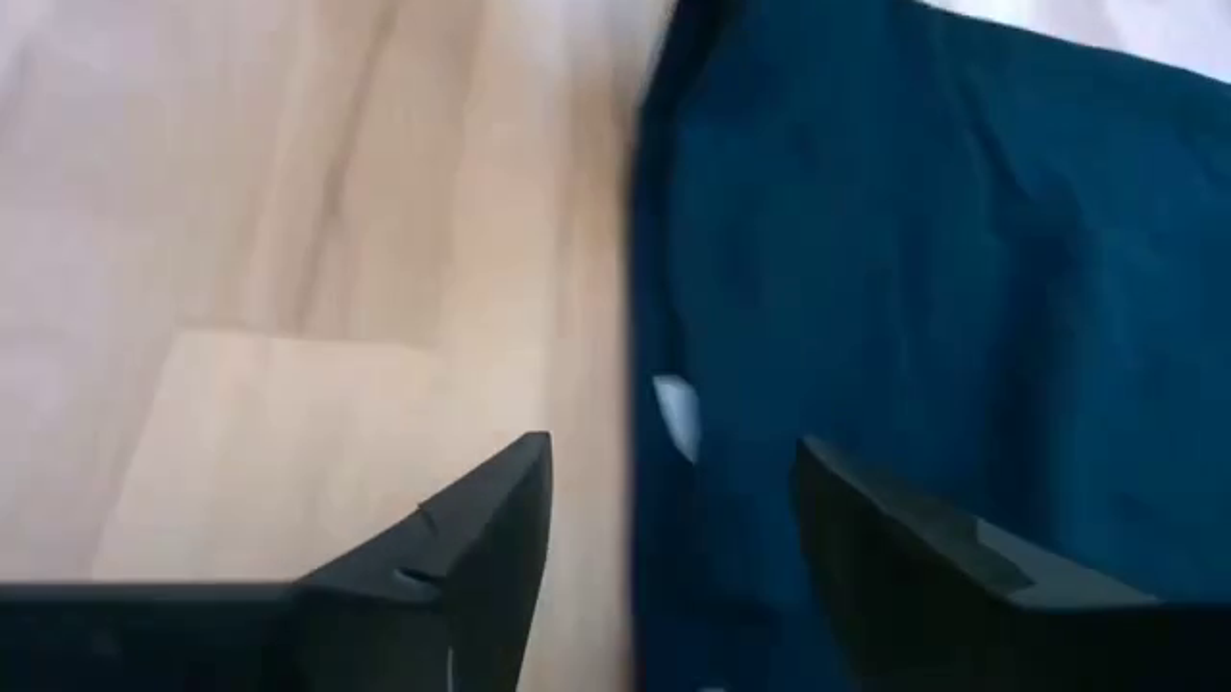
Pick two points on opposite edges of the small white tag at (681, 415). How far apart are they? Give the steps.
True size ≈ 1.9 cm
Endpoints: (670, 375), (695, 462)
Size in the image = √((695 − 670)² + (462 − 375)²) = 91 px
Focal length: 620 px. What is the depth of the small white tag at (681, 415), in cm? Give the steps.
Depth = focal length × true size ÷ size in the image = 620 × 1.9 ÷ 91 = 12.9 cm
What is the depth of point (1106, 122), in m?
0.234
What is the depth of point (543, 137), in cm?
15.8
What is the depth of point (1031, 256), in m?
0.182
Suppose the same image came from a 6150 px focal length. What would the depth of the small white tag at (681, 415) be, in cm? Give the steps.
Depth = focal length × true size ÷ size in the image = 6150 × 1.9 ÷ 91 = 128.4 cm
